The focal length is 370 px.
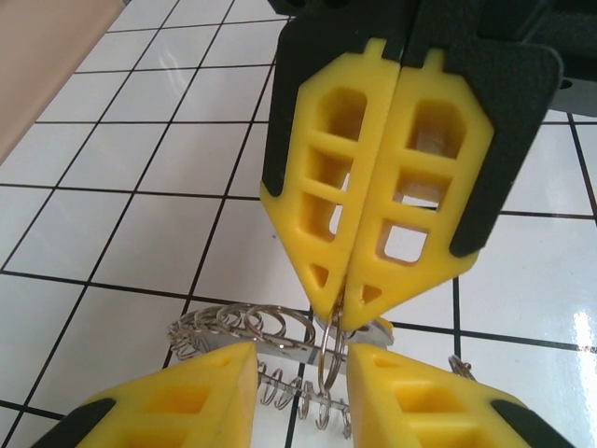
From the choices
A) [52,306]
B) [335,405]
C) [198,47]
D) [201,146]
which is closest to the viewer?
[335,405]

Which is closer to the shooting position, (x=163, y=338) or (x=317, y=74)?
(x=317, y=74)

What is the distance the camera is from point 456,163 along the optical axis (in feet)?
0.23

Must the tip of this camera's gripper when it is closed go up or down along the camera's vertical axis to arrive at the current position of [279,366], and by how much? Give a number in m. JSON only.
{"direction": "down", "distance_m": 0.063}

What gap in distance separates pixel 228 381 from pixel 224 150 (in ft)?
1.09

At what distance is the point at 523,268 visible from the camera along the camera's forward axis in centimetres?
26.1

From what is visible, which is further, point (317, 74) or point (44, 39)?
point (44, 39)

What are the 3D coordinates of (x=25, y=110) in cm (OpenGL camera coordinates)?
(-36.1, 15.4, -48.6)

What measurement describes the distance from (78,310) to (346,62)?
0.32 metres

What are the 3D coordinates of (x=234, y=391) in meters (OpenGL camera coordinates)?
(-0.012, -0.031, -0.069)

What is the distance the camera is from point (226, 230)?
32.5cm

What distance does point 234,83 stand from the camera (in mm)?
440

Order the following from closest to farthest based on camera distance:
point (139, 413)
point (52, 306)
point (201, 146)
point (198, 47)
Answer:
point (139, 413)
point (52, 306)
point (201, 146)
point (198, 47)

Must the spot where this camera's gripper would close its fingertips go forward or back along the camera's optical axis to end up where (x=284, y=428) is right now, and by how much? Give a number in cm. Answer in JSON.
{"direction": "forward", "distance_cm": 14.0}

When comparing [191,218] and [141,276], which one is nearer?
[141,276]

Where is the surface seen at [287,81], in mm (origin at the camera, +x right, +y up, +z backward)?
(-2, 31, -79)

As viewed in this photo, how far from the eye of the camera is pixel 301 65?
0.252 ft

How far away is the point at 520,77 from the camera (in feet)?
0.20

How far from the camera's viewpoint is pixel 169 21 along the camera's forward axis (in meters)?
0.55

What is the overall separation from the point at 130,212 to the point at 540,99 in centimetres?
35.8

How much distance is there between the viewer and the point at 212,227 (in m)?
0.33

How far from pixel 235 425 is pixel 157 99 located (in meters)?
0.45

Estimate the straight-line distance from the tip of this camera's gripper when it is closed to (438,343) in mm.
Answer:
182

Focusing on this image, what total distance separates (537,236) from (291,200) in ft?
0.85

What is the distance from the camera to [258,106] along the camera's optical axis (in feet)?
1.34

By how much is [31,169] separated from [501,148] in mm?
493

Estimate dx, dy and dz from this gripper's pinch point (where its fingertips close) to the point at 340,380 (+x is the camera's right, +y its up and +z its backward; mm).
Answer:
(27, -68, -150)
